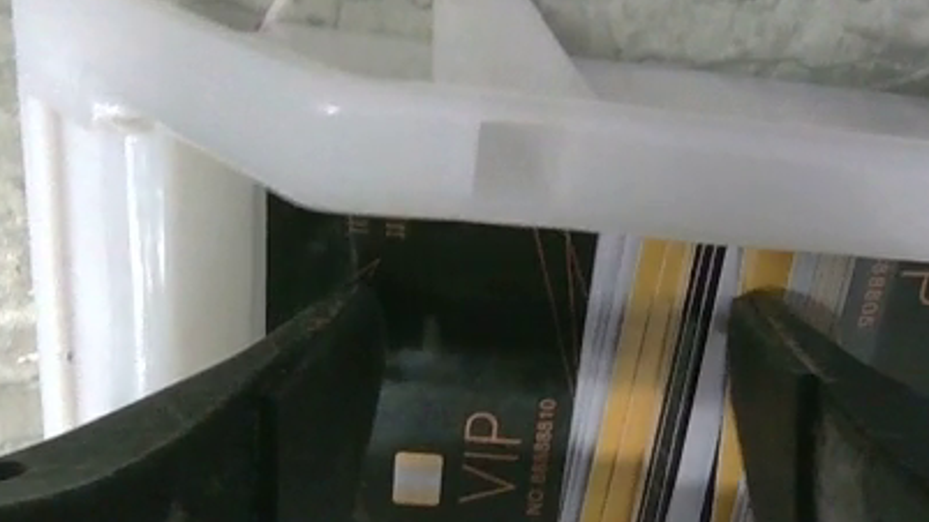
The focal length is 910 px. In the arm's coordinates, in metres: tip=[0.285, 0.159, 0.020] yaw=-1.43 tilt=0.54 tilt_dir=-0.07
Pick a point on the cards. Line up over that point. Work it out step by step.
Cards: at (641, 423)
Where the gripper would land: (569, 299)
Error right in the picture ~ 0.012 m
Error up in the picture ~ -0.023 m
Picture right, in the arm's axes = (cos(yaw), sin(yaw)) = (cos(-1.43), sin(-1.43)) = (0.140, -0.990)
Picture up, in the arm's axes = (-sin(yaw), cos(yaw)) = (0.990, 0.140)
Move = error right * picture right + error up * picture up = 0.012 * (0.140, -0.990) + (-0.023) * (0.990, 0.140) = (-0.021, -0.015) m
Target = tip + move = (0.285, 0.159) + (-0.021, -0.015) = (0.264, 0.144) m
Length of the move = sqrt((-0.021)**2 + (-0.015)**2) = 0.026 m
Lined up before moving (within 0.02 m)? 0.026 >= 0.02, so no
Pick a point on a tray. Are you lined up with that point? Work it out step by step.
Tray: at (595, 146)
Where the gripper would land: (569, 299)
Error right in the picture ~ -0.005 m, ignoring height (the point only appears right of the landing spot because of the viewpoint)
Error up in the picture ~ 0.046 m
Picture right, in the arm's axes = (cos(yaw), sin(yaw)) = (cos(-1.43), sin(-1.43)) = (0.140, -0.990)
Picture up, in the arm's axes = (-sin(yaw), cos(yaw)) = (0.990, 0.140)
Move = error right * picture right + error up * picture up = -0.005 * (0.140, -0.990) + 0.046 * (0.990, 0.140) = (0.045, 0.011) m
Target = tip + move = (0.285, 0.159) + (0.045, 0.011) = (0.330, 0.170) m
Length of the move = sqrt(0.045**2 + 0.011**2) = 0.046 m
Lined up (within 0.02 m)? 0.046 >= 0.02, so no
